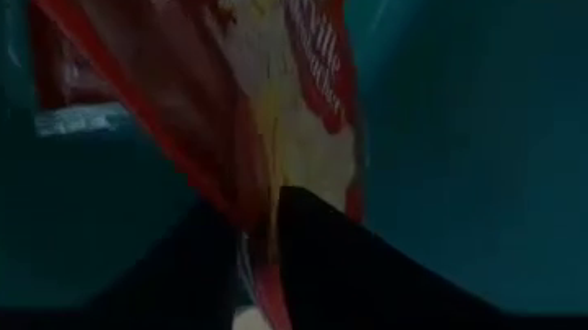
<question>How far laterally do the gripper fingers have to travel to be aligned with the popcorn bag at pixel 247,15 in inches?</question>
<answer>Left 0.2in</answer>
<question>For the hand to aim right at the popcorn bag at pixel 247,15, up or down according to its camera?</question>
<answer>Up</answer>
